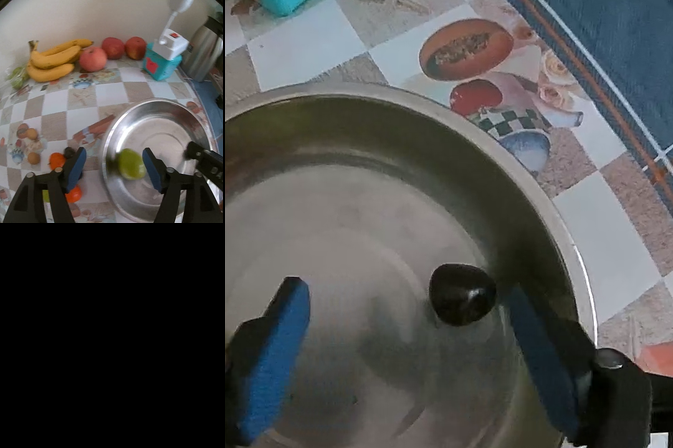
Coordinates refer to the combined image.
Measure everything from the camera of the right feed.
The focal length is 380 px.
Prompt: Edge to edge, how wide is the small dark plum-like fruit located at (461,294), in meters? No need to be exact. Number only.
Response: 0.03

Prompt: Estimate the camera's range to the round stainless-steel basin located at (346,131). Measure in meters. No need to be exact. Number only.
Response: 0.17

